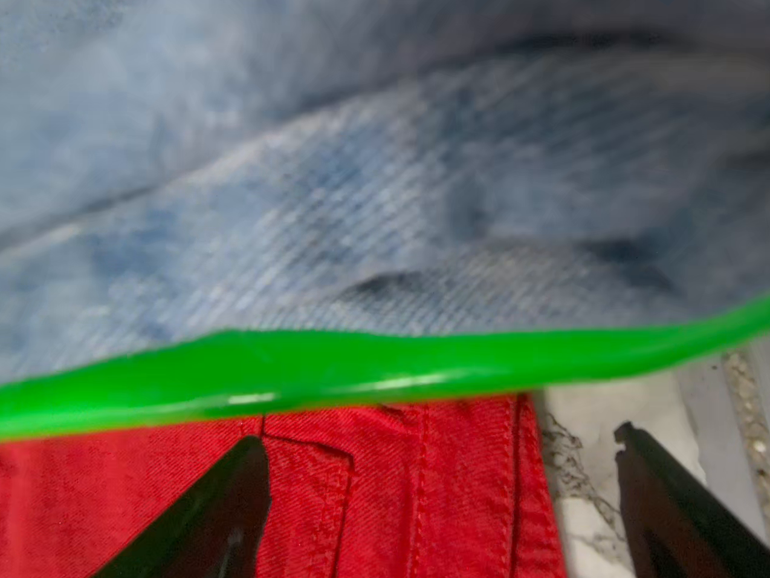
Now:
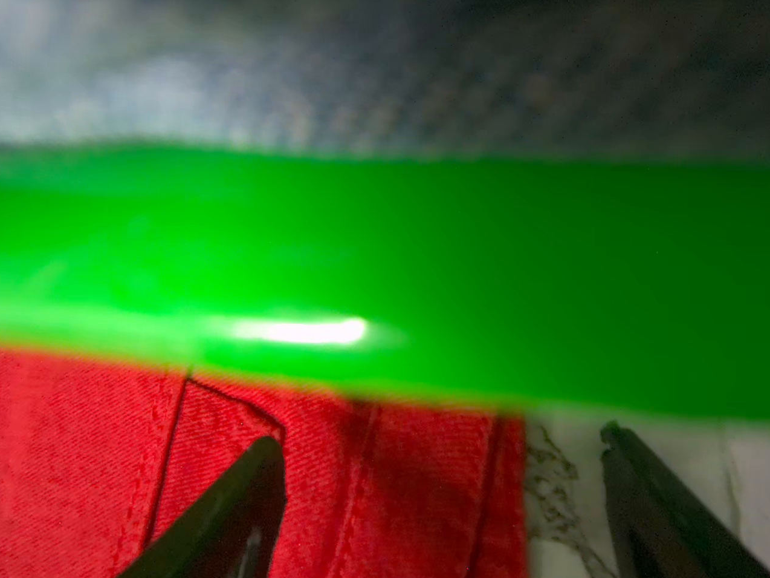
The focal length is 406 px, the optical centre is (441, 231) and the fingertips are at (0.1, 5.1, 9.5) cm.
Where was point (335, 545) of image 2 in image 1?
[409, 537]
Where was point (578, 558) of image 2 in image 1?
[591, 506]
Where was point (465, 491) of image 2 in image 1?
[501, 474]
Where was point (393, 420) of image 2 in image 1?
[437, 431]
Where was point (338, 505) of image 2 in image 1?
[406, 506]
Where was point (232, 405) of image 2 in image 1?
[303, 447]
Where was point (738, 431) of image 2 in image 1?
[691, 388]
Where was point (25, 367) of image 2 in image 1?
[112, 453]
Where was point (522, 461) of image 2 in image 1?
[539, 442]
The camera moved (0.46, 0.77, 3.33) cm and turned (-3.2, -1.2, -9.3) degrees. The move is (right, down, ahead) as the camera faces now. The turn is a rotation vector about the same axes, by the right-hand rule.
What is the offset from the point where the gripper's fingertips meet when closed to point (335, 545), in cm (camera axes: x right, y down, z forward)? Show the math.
Same point in image 1: (409, 537)
Lens distortion: small
Corrected for the turn = (409, 537) rotated by (3.2, 1.2, 9.3) degrees = (373, 494)
Shift in y = 494 - 545 = -51 px
Pixels from centre = 494 - 231 = 263 px
Depth = (focal length × move down - pixels from centre × move ahead) / shift = (406 × 0.77 - 263 × 3.33) / (-51) = (312.62 - 875.79) / (-51) = -563.17 / (-51) = 11.0 cm
Right of the camera ≈ -2.9 cm
Down from the camera ≈ 7.9 cm
Offset = (right, down, depth) - fingertips = (-2.9, 7.9, 11.0) - (0.1, 5.1, 9.5) = (-3.0, 2.8, 1.5) cm
Would closing now pinch that exact spot? no
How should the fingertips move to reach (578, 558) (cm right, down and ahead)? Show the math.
Same point in image 1: (591, 506)
Lens distortion: small
Corrected for the turn = (591, 506) rotated by (3.2, 1.2, 9.3) degrees = (552, 496)
Shift in y = 496 - 558 = -62 px
Pixels from centre = 496 - 231 = 265 px
Depth = (focal length × move down - pixels from centre × move ahead) / shift = (406 × 0.77 - 265 × 3.33) / (-62) = (312.62 - 882.45) / (-62) = -569.83 / (-62) = 9.2 cm
Right of the camera ≈ 3.1 cm
Down from the camera ≈ 6.9 cm
Offset = (right, down, depth) - fingertips = (3.1, 6.9, 9.2) - (0.1, 5.1, 9.5) = (3.0, 1.8, -0.3) cm
Would closing now pinch that exact spot? maybe
